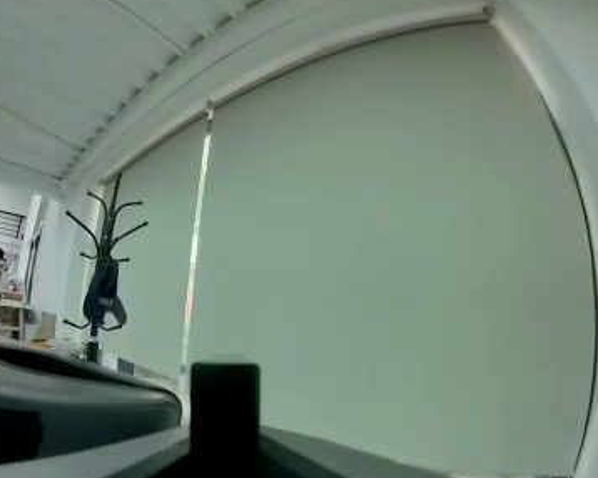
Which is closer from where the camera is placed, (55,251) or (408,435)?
(408,435)

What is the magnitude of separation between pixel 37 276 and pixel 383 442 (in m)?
4.716

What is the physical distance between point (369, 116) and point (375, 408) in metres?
1.191

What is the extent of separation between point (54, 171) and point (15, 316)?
2.118 metres

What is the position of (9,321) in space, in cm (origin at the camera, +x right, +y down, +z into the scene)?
(-378.6, 89.3, 183.2)

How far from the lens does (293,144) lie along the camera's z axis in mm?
1288

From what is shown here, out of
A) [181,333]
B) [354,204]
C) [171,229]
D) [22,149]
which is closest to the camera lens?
[354,204]

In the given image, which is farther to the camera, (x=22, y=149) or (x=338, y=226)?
(x=22, y=149)

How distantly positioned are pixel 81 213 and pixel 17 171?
1400 mm

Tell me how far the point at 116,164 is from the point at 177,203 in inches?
52.34

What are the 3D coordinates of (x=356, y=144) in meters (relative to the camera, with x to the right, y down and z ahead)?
(0.257, -0.413, 1.140)

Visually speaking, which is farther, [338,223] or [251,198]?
[251,198]

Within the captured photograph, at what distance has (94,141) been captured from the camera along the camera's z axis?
2139mm

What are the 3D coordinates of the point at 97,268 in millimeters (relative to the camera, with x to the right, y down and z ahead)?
(-846, 90, 853)

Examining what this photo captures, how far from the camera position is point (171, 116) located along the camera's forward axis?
178.1 cm

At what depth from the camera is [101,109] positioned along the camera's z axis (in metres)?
1.874

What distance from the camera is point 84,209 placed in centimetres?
218.4

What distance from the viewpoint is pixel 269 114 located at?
143.1 cm

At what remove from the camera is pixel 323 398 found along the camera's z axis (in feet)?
2.794

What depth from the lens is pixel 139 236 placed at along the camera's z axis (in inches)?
66.85

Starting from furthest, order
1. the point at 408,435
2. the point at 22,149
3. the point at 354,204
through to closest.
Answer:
the point at 22,149 > the point at 354,204 > the point at 408,435

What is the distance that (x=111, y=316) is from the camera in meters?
1.606

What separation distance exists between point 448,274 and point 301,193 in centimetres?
68.0
